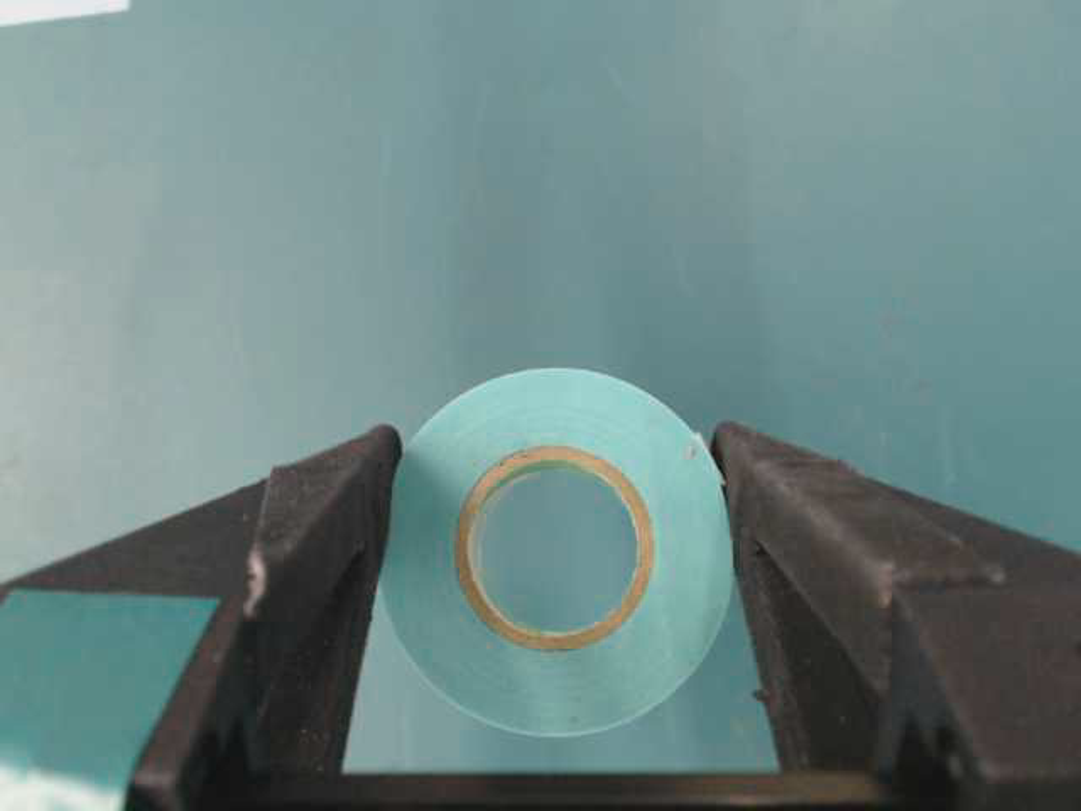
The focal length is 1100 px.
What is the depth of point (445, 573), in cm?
16.0
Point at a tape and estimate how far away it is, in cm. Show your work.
Position in the image: (524, 680)
Edges: (534, 734), (586, 373)
Apparent size = sqrt((586 - 534)^2 + (734 - 373)^2) = 365 px
Actual size: about 5.2 cm
Depth = focal length * actual size / apparent size = 1100 * 5.2 / 365 = 15.7 cm
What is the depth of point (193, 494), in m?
0.231
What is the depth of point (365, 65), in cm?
24.4
